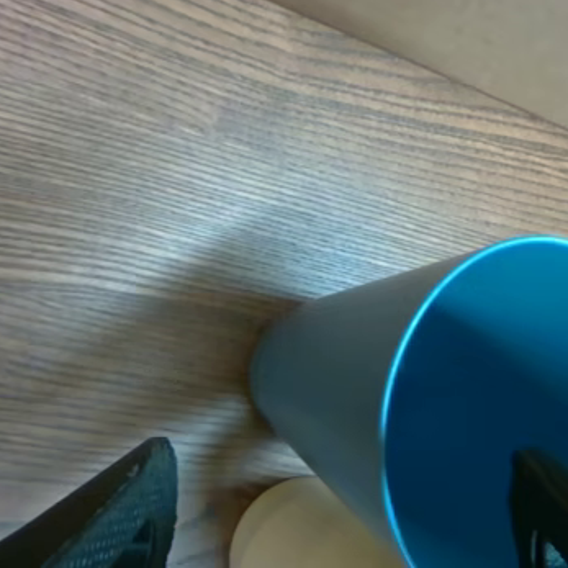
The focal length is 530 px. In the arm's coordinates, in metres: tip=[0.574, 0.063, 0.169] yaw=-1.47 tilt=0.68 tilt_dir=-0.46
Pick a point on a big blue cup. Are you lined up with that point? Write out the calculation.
Big blue cup: pixel (496, 354)
Where the gripper would land if lowered vertically: (202, 378)
Error right in the image ~ 0.089 m
Error up in the image ~ 0.015 m
Image right, in the arm's axes = (cos(yaw), sin(yaw)) = (cos(-1.47), sin(-1.47)) = (0.101, -0.995)
Image up, in the arm's axes = (-sin(yaw), cos(yaw)) = (0.995, 0.101)
Move = error right * image right + error up * image up = 0.089 * (0.101, -0.995) + 0.015 * (0.995, 0.101) = (0.024, -0.087) m
Target = tip + move = (0.574, 0.063) + (0.024, -0.087) = (0.598, -0.024) m
Length of the move = sqrt(0.024**2 + (-0.087)**2) = 0.090 m
Lined up (within 0.02 m)? 0.090 >= 0.02, so no
